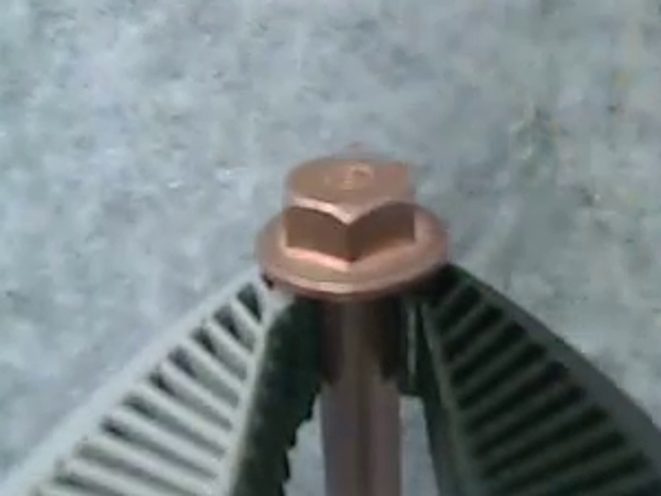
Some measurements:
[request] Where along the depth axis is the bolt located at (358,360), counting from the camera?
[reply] 4.8 inches
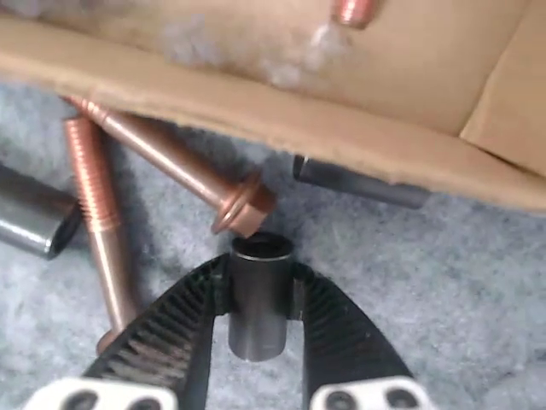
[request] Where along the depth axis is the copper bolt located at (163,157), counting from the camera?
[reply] 3.6 inches
